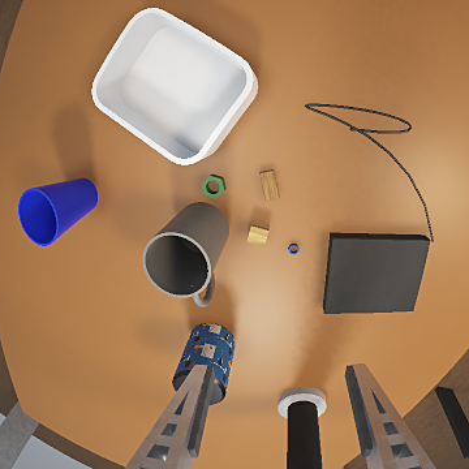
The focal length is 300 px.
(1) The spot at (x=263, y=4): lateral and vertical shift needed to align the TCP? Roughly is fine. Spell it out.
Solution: Two centimetres left, twenty-three centimetres up.
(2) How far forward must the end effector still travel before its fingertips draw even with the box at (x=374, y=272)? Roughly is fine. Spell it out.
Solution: Twenty-seven centimetres.
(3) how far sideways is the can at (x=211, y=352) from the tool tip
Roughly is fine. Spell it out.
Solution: Nine centimetres left.
